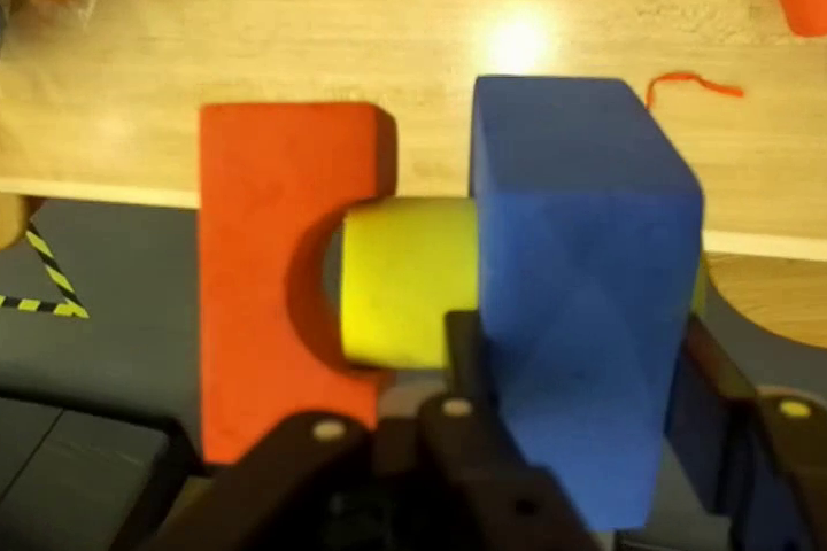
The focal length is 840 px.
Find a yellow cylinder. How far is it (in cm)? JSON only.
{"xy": [411, 282], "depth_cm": 16.7}
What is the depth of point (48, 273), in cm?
244.3
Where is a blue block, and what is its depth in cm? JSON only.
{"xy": [590, 301], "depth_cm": 14.8}
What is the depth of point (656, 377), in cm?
15.4
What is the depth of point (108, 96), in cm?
64.8
